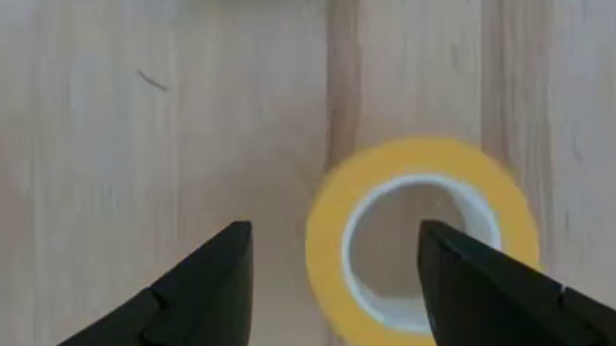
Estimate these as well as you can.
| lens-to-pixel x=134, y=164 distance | 162 mm |
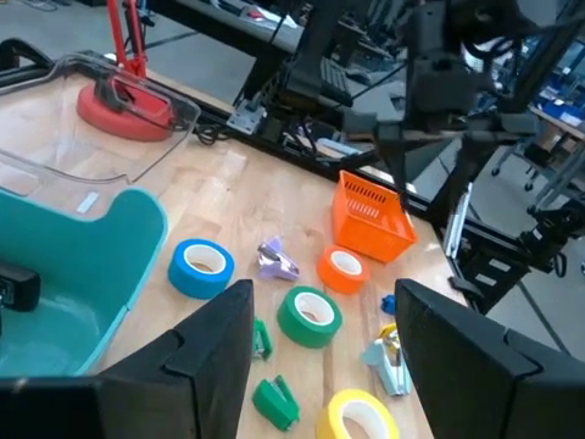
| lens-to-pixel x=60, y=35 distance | 3293 mm |
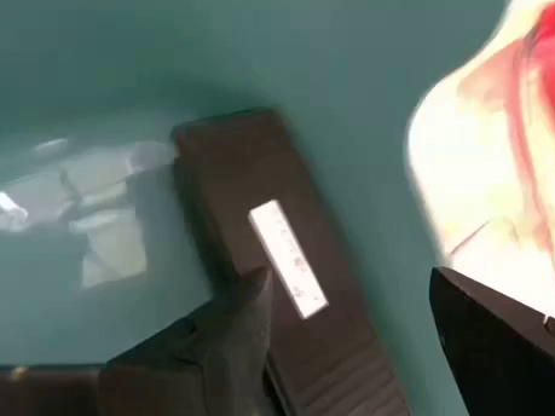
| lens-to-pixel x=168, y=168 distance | 150 mm |
